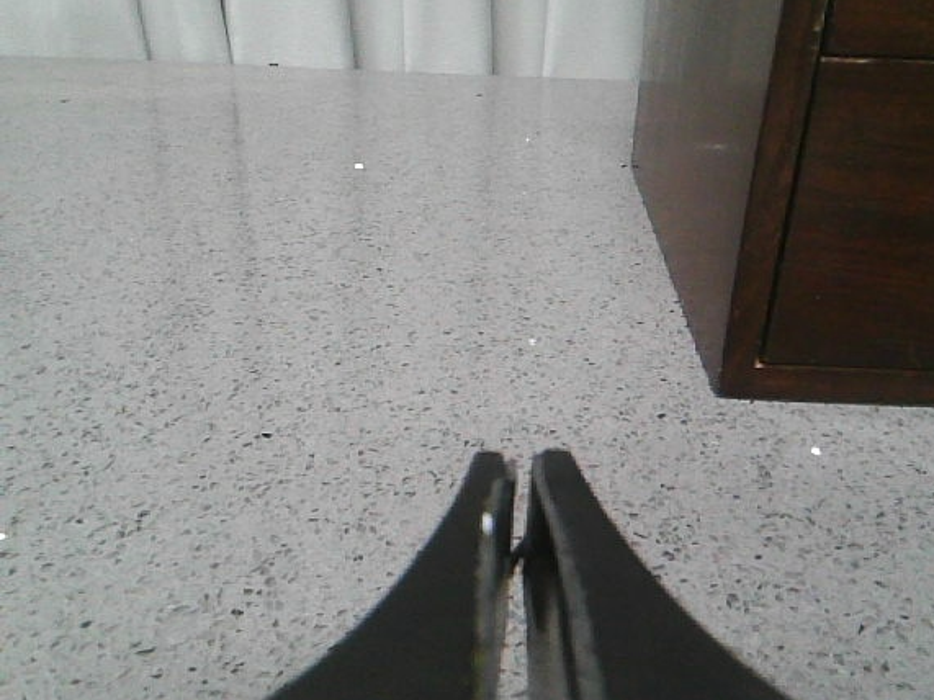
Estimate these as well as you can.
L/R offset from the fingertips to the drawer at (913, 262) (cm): right: 12
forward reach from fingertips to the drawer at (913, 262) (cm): 14
